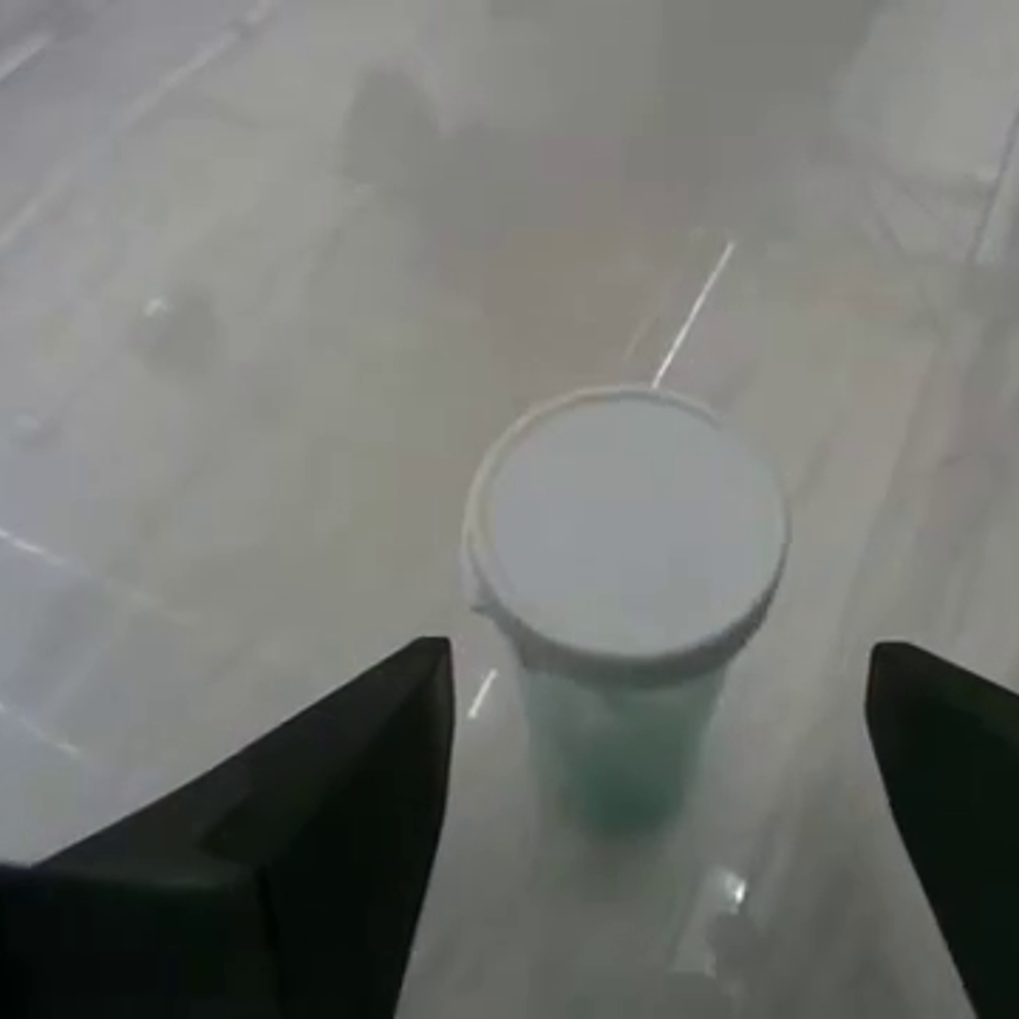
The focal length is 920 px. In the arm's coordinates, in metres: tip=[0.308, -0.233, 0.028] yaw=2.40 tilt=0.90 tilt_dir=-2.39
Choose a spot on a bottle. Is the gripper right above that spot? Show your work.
Bottle: at (621, 612)
Where the gripper would land: (667, 677)
Gap right in the image ≈ -0.010 m
Gap up in the image ≈ -0.009 m (measured in the arm's xy plane; from this camera angle, the point appears above the landing spot)
Image right, in the arm's axes = (cos(yaw), sin(yaw)) = (cos(2.40), sin(2.40)) = (-0.737, 0.675)
Image up, in the arm's axes = (-sin(yaw), cos(yaw)) = (-0.675, -0.737)
Move = gap right × image right + gap up × image up = -0.010 × (-0.737, 0.675) + (-0.009) × (-0.675, -0.737) = (0.013, 0.000) m
Goal = tip + move = (0.308, -0.233) + (0.013, 0.000) = (0.321, -0.233) m
Distance to move = √(0.013² + 0.000²) = 0.013 m
Lined up (within 0.02 m)? 0.013 < 0.02, so yes
